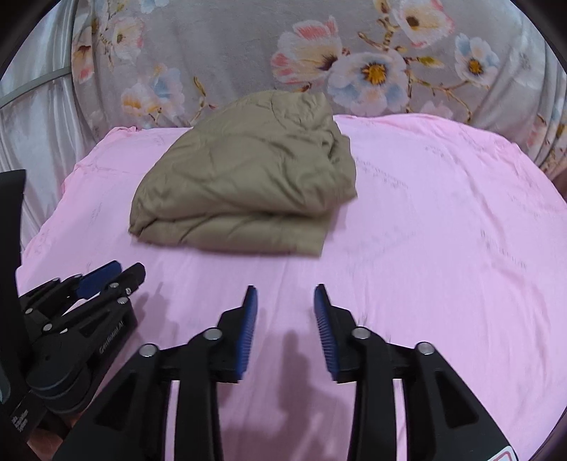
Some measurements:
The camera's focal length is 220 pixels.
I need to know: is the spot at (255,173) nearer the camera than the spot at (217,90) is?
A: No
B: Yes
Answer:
B
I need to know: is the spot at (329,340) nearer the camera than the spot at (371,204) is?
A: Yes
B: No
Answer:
A
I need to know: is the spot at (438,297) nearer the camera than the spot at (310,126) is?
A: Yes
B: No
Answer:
A
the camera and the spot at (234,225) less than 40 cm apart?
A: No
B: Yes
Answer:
B
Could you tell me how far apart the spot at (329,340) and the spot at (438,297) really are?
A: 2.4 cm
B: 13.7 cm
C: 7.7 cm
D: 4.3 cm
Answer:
B
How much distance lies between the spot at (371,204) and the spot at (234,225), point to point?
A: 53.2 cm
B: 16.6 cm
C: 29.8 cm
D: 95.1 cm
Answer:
B
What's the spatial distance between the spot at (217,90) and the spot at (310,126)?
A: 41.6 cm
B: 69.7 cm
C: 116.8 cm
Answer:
A
